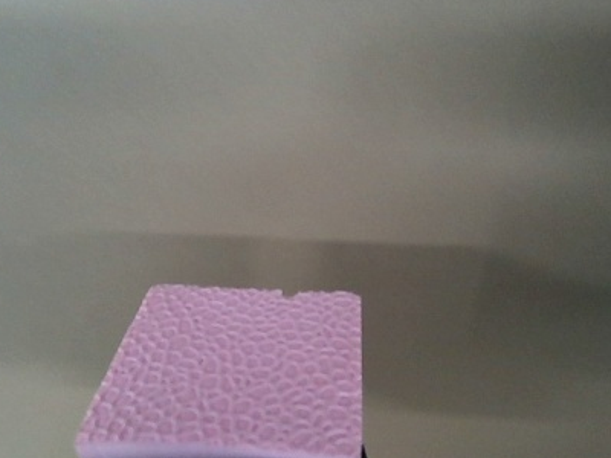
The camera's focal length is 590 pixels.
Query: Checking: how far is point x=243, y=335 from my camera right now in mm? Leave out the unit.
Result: 142
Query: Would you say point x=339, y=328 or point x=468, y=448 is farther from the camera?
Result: point x=468, y=448
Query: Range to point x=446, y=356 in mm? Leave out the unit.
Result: 247
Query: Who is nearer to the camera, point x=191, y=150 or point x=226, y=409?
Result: point x=226, y=409
